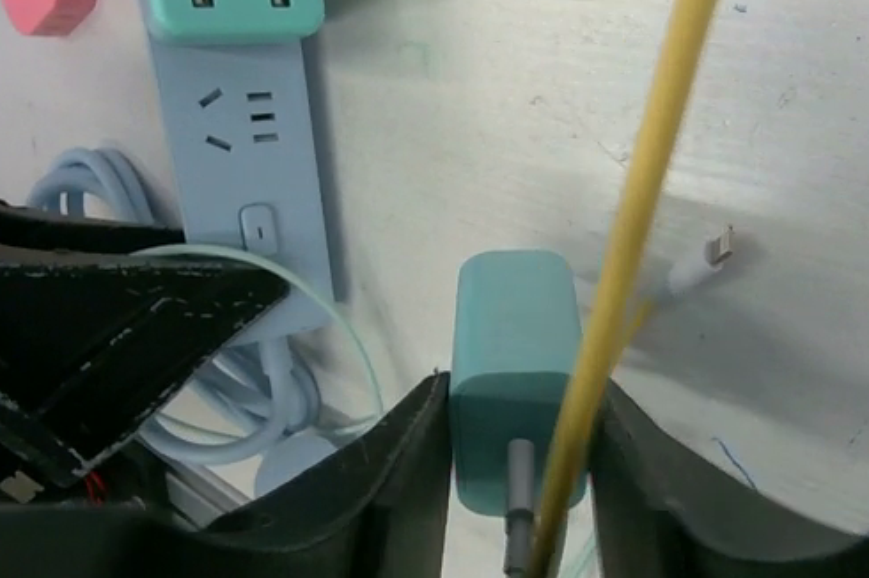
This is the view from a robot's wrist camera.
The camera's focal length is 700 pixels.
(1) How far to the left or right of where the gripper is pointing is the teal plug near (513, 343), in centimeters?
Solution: 0.1 centimeters left or so.
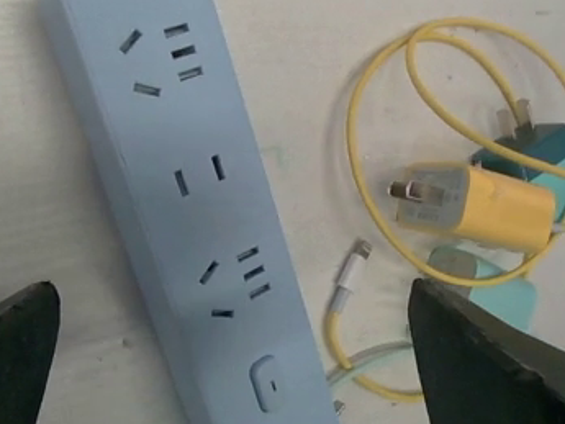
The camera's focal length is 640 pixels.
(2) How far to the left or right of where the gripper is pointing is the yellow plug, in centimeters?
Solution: 8.4 centimeters right or so.
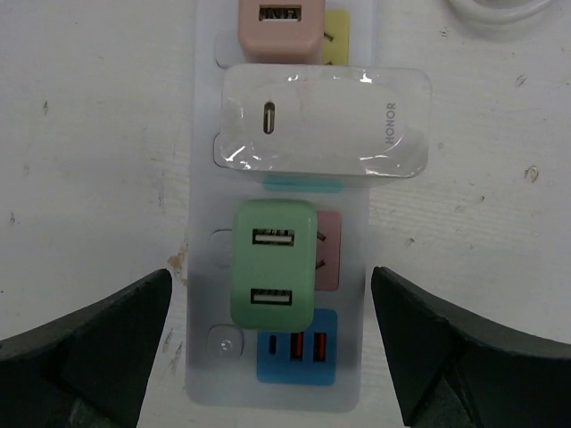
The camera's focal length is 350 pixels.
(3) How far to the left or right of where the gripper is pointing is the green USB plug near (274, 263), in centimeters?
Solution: 0.3 centimeters right or so.
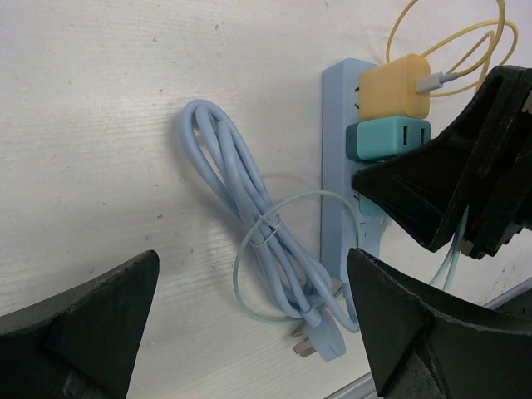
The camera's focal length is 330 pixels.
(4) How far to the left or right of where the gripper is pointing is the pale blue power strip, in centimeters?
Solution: 5.9 centimeters right or so.
